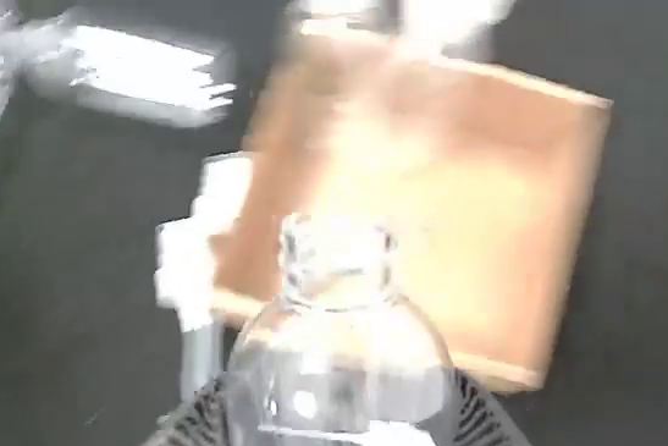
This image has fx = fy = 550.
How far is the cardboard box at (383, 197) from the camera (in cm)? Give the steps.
Actual size ≈ 17.8 cm
Edges: (254, 164), (575, 248)
Size in pixels = √((575 - 254)² + (248 - 164)²) = 332 px
Distance = focal length · actual size / size in pixels = 550 · 17.8 / 332 = 29.5 cm
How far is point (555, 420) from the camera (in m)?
0.288
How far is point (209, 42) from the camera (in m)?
0.314
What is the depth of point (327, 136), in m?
0.308
